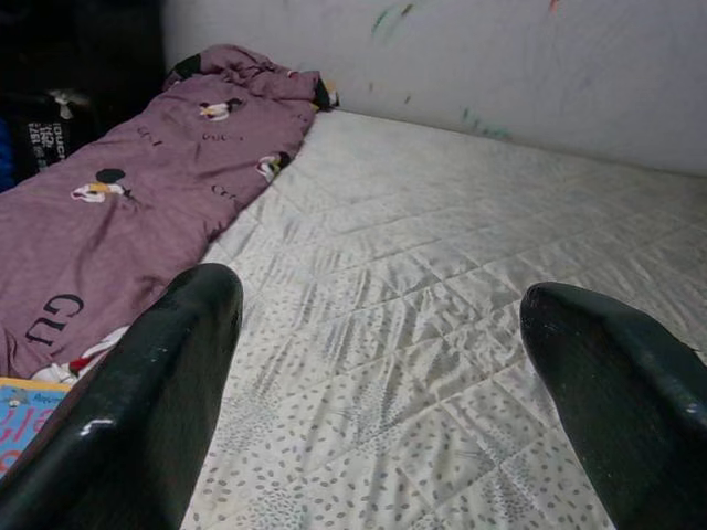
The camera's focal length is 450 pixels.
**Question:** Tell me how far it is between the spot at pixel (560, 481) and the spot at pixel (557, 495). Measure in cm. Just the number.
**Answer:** 1.7

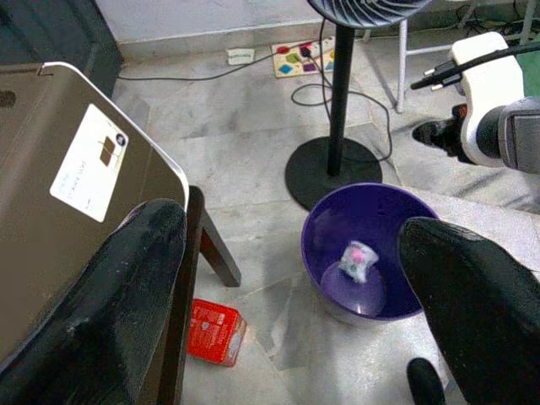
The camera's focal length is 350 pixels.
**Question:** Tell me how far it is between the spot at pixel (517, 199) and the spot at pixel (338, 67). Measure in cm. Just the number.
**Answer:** 65.8

